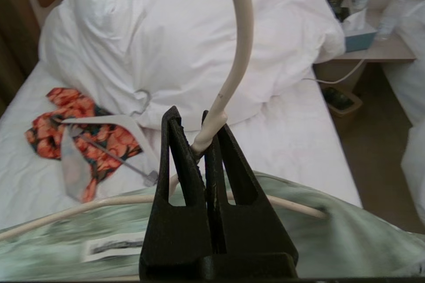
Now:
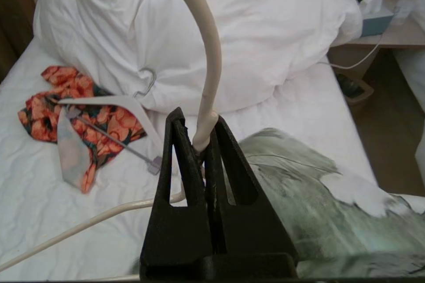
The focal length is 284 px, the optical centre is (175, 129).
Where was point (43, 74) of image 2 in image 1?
[48, 96]
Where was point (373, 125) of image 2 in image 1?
[366, 135]
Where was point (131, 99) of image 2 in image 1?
[128, 118]
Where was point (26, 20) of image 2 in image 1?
[33, 42]
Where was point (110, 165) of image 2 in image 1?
[109, 179]
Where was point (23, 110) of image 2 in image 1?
[30, 130]
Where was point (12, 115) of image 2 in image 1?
[20, 134]
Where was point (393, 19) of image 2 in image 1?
[376, 35]
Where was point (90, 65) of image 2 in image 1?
[91, 87]
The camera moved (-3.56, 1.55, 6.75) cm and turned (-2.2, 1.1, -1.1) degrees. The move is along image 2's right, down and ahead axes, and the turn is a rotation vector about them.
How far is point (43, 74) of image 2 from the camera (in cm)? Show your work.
Same point in image 1: (48, 96)
Lens distortion: small
Corrected for the turn = (48, 96) rotated by (2.2, -1.1, 1.1) degrees = (41, 82)
Disparity in y = 82 − 74 = 8 px, too small to triangulate
Depth by eye ≈ 97.5 cm
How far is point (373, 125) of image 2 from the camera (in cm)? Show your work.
Same point in image 1: (366, 135)
Lens distortion: small
Corrected for the turn = (366, 135) rotated by (2.2, -1.1, 1.1) degrees = (358, 128)
Disparity in x = 358 − 373 = -15 px
Pixels from centre = 358 − 175 = 183 px
Depth = (focal length × move right − pixels from centre × move ahead) ÷ disparity = (284 × (-3.56) − 183 × 6.75) ÷ (-15) = (-1011.04 − 1235.25) ÷ (-15) = -2246.29 ÷ (-15) = 149.8 cm
